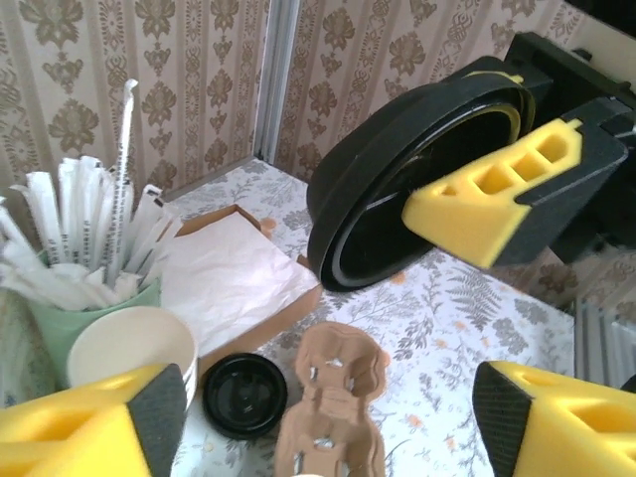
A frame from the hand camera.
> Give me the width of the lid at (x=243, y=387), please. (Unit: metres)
About 0.087 m.
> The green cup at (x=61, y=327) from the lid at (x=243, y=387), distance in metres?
About 0.196 m.
